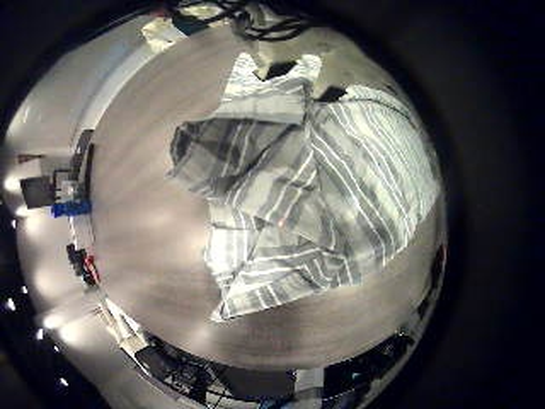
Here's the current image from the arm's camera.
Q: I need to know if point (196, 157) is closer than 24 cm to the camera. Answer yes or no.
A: Yes.
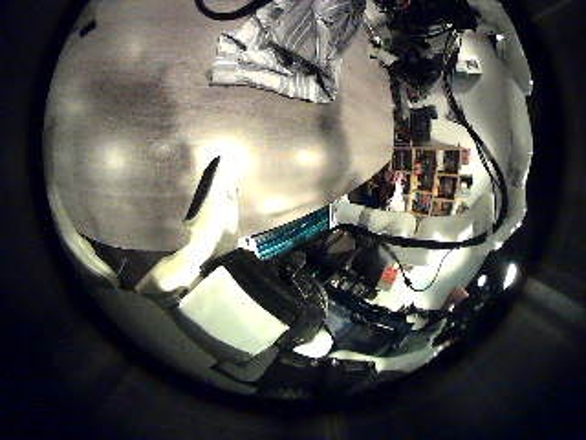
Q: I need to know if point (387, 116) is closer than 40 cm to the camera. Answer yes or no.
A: No.
